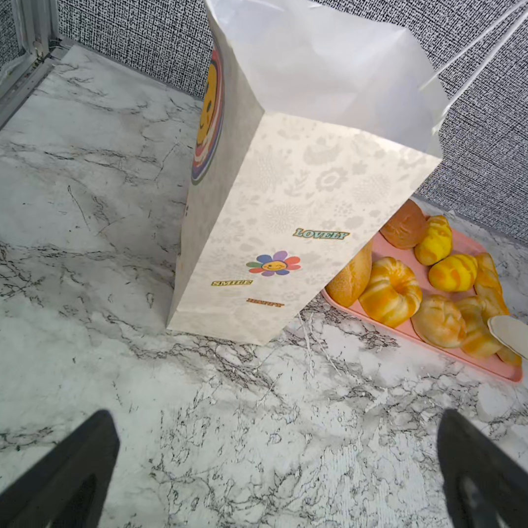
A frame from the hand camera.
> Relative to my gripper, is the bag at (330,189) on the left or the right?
Right
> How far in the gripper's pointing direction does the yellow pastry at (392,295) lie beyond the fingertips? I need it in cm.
Around 30.6 centimetres
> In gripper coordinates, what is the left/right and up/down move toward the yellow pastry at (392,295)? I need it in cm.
16.7 centimetres to the right; 17.5 centimetres down
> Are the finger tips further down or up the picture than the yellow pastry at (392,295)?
Down
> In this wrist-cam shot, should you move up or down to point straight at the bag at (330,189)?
Up
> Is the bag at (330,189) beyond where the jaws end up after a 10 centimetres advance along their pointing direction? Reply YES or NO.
YES
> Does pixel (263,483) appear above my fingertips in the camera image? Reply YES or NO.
NO
